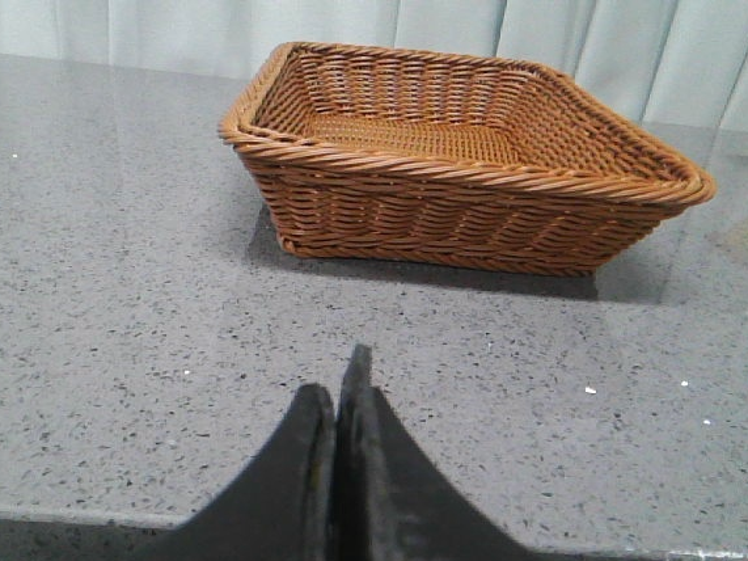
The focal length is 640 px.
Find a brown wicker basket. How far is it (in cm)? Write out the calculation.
Position in the image: (456, 160)
Opposite edges: (231, 143), (710, 179)
Size in pixels = √((710 - 231)² + (179 - 143)²) = 480 px
True size ≈ 22.7 cm
Distance from the camera = focal length · true size / size in pixels = 640 · 22.7 / 480 = 30.3 cm
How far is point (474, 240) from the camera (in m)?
0.323
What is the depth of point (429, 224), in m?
0.315
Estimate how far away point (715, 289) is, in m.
0.357
